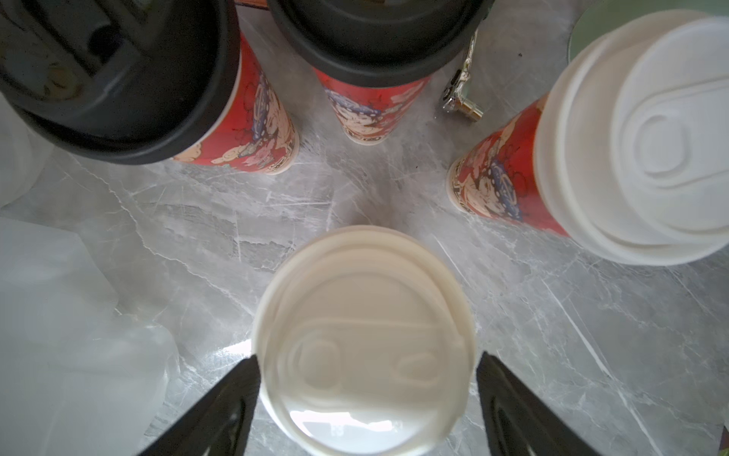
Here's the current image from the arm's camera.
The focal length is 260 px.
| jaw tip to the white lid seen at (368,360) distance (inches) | 0.4 |
